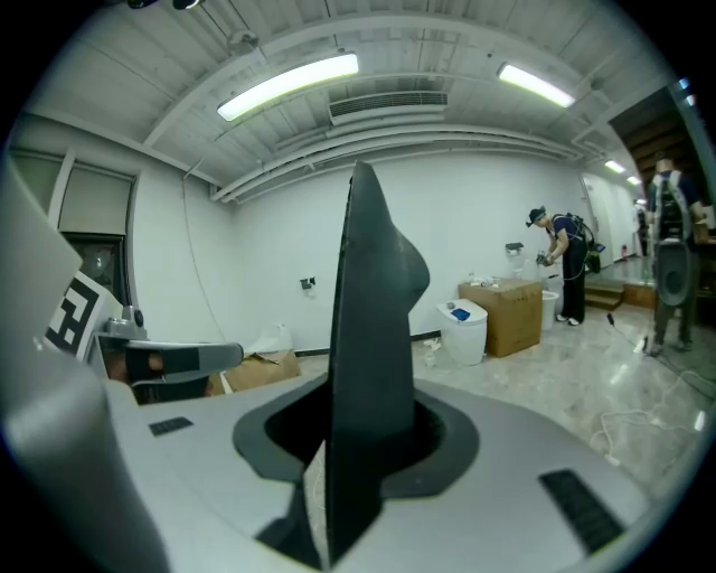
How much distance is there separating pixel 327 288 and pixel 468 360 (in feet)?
5.731

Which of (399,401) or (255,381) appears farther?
(255,381)

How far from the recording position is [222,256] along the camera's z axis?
1.853 metres

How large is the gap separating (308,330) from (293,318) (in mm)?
263

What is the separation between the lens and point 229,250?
1996 mm

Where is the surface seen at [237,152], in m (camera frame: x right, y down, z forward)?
(-1.511, -1.667, 1.451)

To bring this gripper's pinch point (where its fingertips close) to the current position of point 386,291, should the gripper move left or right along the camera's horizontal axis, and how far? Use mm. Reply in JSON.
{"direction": "right", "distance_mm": 19}

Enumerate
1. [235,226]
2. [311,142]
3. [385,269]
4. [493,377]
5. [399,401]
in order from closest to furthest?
1. [399,401]
2. [385,269]
3. [493,377]
4. [311,142]
5. [235,226]

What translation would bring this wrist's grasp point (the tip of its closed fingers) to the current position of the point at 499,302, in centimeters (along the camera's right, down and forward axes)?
(119.0, 6.6, 109.8)

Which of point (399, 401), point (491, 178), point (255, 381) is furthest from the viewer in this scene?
point (491, 178)

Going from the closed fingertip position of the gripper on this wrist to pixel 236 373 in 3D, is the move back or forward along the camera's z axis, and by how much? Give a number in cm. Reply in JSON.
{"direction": "forward", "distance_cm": 64.6}

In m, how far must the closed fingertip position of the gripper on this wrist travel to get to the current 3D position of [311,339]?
2.318

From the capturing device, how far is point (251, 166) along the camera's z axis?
1738 millimetres

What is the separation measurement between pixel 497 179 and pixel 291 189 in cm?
290.1

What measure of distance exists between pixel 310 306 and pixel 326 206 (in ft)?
4.305

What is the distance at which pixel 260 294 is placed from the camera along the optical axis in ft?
7.283

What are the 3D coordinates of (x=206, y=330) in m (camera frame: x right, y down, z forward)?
(-1.743, 0.473, 1.478)

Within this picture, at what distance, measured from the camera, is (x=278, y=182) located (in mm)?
2008

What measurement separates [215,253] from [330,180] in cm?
177.3

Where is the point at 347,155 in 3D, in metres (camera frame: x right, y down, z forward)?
(-0.178, -1.730, 1.843)

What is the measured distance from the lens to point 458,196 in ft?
6.071

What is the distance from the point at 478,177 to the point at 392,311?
9.162ft

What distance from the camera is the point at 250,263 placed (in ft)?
7.172

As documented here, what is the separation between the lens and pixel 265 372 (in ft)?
3.208

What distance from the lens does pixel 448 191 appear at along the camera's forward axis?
185.9 cm

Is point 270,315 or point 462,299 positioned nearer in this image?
point 462,299
